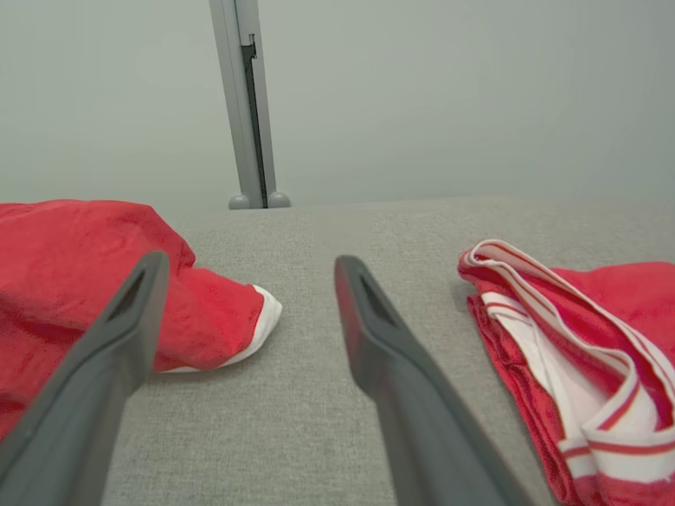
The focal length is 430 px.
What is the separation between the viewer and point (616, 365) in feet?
0.733

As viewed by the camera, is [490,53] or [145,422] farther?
[490,53]

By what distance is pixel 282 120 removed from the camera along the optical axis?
2.187 feet

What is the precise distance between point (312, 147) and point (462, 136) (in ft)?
0.748

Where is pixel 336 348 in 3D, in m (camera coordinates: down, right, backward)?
(0.059, -0.002, -0.269)

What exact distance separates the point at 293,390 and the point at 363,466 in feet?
0.179

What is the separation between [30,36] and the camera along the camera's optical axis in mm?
572

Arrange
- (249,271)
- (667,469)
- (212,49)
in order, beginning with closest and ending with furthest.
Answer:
1. (667,469)
2. (249,271)
3. (212,49)

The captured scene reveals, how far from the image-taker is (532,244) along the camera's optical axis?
37.5cm

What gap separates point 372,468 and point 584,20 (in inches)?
25.34

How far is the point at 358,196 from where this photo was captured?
2.441 ft

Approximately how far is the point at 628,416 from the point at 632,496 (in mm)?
33

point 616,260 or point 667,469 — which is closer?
point 667,469

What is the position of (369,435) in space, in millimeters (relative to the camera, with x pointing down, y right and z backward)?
(92, 15, -223)

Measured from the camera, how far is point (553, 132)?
2.260 ft

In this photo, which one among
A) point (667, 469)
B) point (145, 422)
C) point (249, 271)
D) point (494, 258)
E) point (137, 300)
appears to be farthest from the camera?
point (249, 271)

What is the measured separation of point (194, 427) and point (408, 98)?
0.571 metres

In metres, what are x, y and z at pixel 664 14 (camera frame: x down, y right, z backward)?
(-0.308, 0.418, -0.603)

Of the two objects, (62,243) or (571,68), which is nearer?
(62,243)

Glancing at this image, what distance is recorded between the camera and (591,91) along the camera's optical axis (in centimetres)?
65.6

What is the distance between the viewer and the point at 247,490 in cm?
19.7

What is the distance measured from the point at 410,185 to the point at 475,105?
0.492ft

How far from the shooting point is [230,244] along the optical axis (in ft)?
1.241
